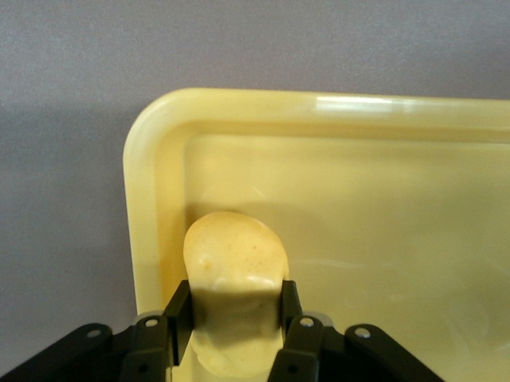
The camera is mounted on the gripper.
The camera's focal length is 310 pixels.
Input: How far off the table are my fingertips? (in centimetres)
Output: The tips are 4.4 cm up.
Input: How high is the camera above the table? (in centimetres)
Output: The camera is at 18.2 cm.
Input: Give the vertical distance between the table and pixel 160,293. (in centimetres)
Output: Its height is 1.9 cm.
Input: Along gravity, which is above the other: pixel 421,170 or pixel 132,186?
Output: It's pixel 132,186.
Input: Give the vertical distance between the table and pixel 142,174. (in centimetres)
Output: Its height is 2.0 cm.
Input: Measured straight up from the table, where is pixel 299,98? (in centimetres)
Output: Its height is 2.5 cm.
